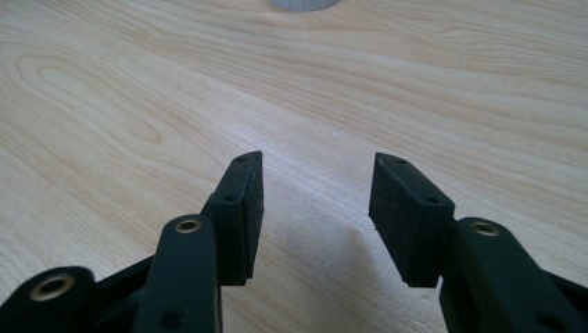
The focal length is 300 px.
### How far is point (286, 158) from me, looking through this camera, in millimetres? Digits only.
140

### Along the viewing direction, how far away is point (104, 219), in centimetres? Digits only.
12.7

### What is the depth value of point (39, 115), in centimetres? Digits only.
16.0

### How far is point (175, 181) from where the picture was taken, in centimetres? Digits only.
13.5

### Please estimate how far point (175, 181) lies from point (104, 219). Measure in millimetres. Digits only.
32

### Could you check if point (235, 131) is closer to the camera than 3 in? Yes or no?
no

